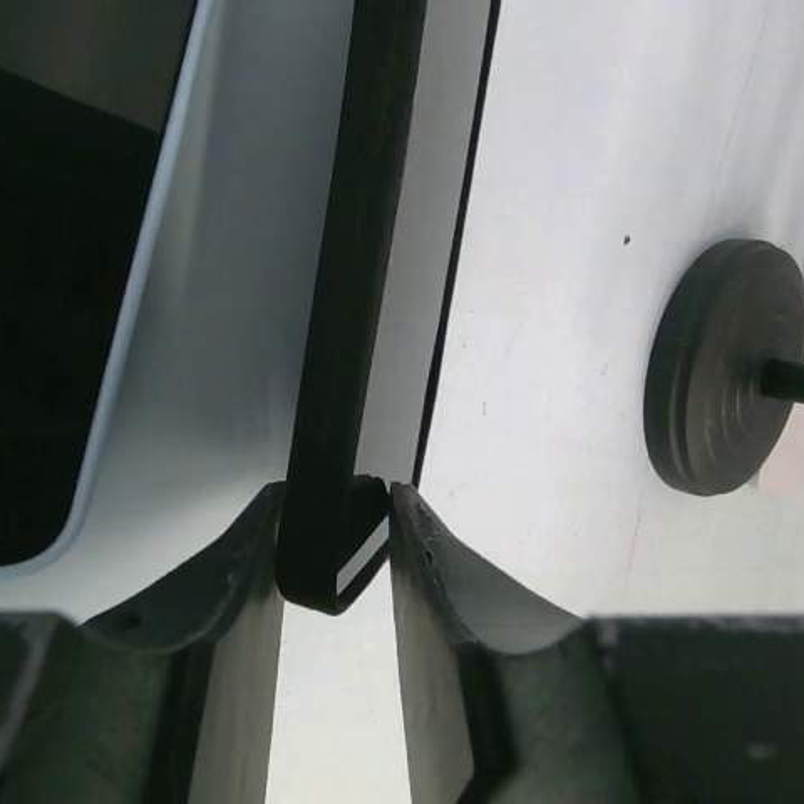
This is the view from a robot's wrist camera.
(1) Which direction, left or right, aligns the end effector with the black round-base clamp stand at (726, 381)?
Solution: Right
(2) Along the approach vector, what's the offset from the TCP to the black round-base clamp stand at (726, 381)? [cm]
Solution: 9.1 centimetres
